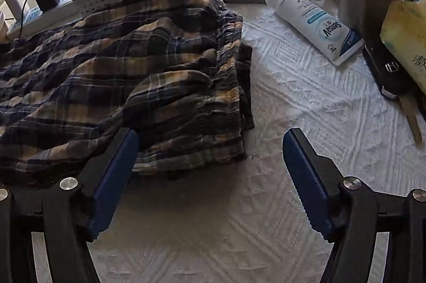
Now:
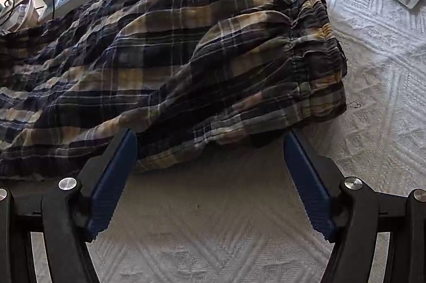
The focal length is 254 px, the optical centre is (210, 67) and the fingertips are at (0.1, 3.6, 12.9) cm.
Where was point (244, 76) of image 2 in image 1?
[164, 123]
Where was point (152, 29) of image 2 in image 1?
[99, 72]
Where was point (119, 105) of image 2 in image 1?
[68, 133]
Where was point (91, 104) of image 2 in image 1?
[46, 130]
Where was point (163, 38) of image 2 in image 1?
[107, 81]
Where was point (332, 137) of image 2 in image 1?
[239, 176]
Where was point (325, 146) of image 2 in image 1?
[231, 182]
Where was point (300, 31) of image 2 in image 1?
[212, 92]
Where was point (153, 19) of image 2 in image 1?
[100, 64]
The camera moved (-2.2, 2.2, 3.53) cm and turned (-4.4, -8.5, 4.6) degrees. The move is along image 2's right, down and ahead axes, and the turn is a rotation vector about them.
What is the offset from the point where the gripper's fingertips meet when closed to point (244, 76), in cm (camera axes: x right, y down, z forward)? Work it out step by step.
Match in image 1: (164, 123)
Lens distortion: small
With the camera's turn undone = (164, 123) rotated by (4.4, 8.5, -4.6) degrees = (206, 104)
Disparity in x = 206 - 244 = -38 px
Pixels from centre = 206 - 210 = -4 px
Depth = (focal length * move right - pixels from centre * move ahead) / disparity = (254 * (-2.2) - (-4) * 3.53) / (-38) = (-558.8 - (-14.12)) / (-38) = -544.68 / (-38) = 14.3 cm
Right of the camera = (x - centre x) * depth / focal length = (244 - 210) * 14.3 / 254 = 1.9 cm
Down from the camera = (y - centre y) * depth / focal length = (76 - 67) * 14.3 / 254 = 0.5 cm
From the fingertips = (right, down, depth) - fingertips = (1.9, 0.5, 14.3) - (0.1, 3.6, 12.9) = (1.8, -3.1, 1.4) cm
If I closed now, would that point be between the fingertips? no
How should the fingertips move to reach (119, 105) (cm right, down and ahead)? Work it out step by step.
Match in image 1: (68, 133)
Lens distortion: too large to triangulate
Depth by eye ~ 15.9 cm
Right of the camera ~ -6.0 cm
Down from the camera ~ 2.5 cm
From the fingertips = (right, down, depth) - fingertips = (-6.0, 2.5, 15.9) - (0.1, 3.6, 12.9) = (-6.1, -1.1, 3.0) cm
If I closed now, would that point be between the fingertips? no
